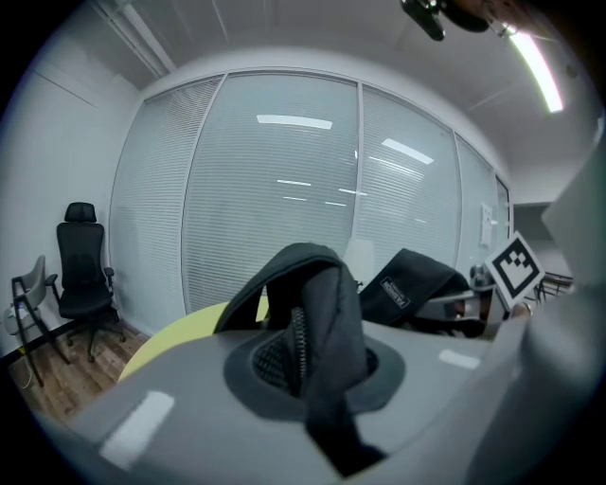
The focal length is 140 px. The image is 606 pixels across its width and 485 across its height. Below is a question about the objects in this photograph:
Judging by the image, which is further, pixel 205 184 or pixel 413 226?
pixel 413 226

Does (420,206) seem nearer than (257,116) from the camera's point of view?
No

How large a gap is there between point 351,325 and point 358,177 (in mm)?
932

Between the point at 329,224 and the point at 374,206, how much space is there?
0.325 meters

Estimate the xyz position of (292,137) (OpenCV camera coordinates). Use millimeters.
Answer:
(-81, -663, 788)

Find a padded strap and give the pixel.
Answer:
(312, 321)

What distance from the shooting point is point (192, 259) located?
78.7 centimetres

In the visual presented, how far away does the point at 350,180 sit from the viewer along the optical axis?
2.721 feet

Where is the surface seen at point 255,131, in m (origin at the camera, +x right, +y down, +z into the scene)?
(-0.324, -0.724, 0.767)

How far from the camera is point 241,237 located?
807 mm

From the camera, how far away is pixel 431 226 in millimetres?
900

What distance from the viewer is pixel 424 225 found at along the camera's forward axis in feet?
2.932

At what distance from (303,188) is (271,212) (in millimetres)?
240

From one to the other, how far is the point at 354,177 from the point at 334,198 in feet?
0.642

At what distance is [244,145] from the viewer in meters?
0.769

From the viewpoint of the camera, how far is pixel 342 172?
0.823 meters

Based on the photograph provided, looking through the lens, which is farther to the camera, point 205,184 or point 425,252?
point 425,252

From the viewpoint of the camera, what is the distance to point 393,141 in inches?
32.75
